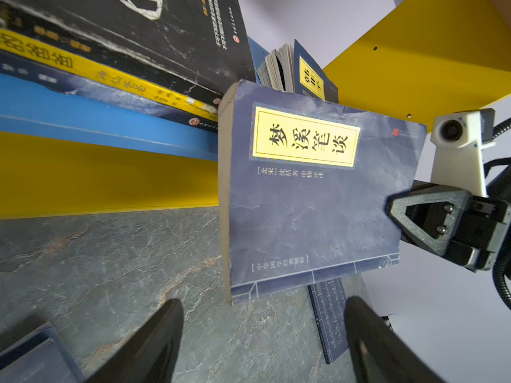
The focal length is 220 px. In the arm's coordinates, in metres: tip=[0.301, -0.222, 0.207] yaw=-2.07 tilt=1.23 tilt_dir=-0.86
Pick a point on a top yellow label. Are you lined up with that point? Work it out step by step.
Top yellow label: pixel (310, 80)
Going straight down, the gripper lands at: (114, 335)
Gap right in the picture ~ 0.084 m
Gap up in the picture ~ 0.260 m
Picture right, in the arm's axes = (cos(yaw), sin(yaw)) = (cos(-2.07), sin(-2.07)) = (-0.479, -0.878)
Picture up, in the arm's axes = (-sin(yaw), cos(yaw)) = (0.878, -0.479)
Move = gap right * picture right + gap up * picture up = 0.084 * (-0.479, -0.878) + 0.260 * (0.878, -0.479) = (0.188, -0.198) m
New position = tip + move = (0.301, -0.222) + (0.188, -0.198) = (0.489, -0.420) m
Length of the move = sqrt(0.188**2 + (-0.198)**2) = 0.273 m
Lined up (within 0.02 m)? 0.273 >= 0.02, so no
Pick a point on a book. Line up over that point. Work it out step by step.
Book: pixel (315, 160)
Going straight down, the gripper lands at: (114, 335)
Gap right in the picture ~ 0.039 m
Gap up in the picture ~ 0.095 m
Picture right, in the arm's axes = (cos(yaw), sin(yaw)) = (cos(-2.07), sin(-2.07)) = (-0.479, -0.878)
Picture up, in the arm's axes = (-sin(yaw), cos(yaw)) = (0.878, -0.479)
Move = gap right * picture right + gap up * picture up = 0.039 * (-0.479, -0.878) + 0.095 * (0.878, -0.479) = (0.065, -0.080) m
New position = tip + move = (0.301, -0.222) + (0.065, -0.080) = (0.366, -0.302) m
Length of the move = sqrt(0.065**2 + (-0.080)**2) = 0.103 m
Lined up before the move (within 0.02 m)? 0.103 >= 0.02, so no
